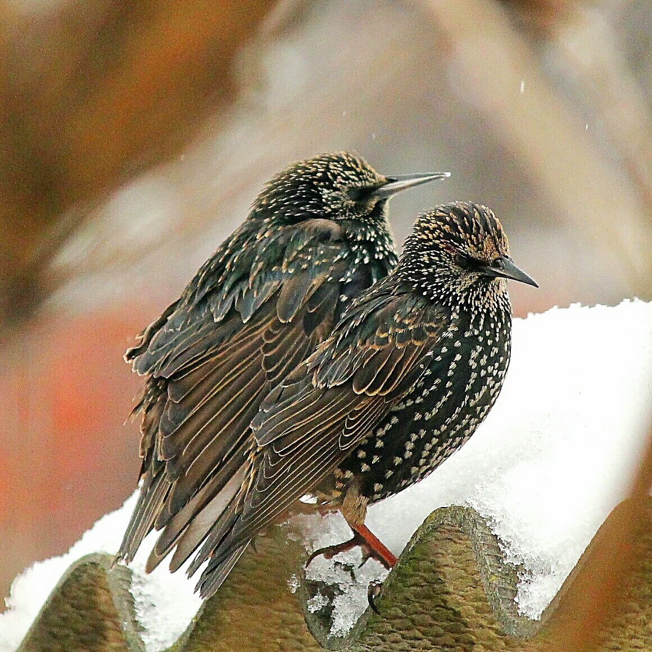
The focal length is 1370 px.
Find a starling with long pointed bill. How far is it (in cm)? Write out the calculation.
Position in the image: (249, 338)
Edge pixels: (119, 557), (357, 159)
Span in pixels = √((357 − 119)² + (557 − 159)²) = 464 px
Actual span ≈ 16.8 cm
Distance = focal length × actual span ÷ span in pixels = 1370 × 16.8 ÷ 464 = 49.6 cm
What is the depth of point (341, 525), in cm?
49.9
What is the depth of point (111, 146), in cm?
45.0
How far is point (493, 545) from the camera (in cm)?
46.1
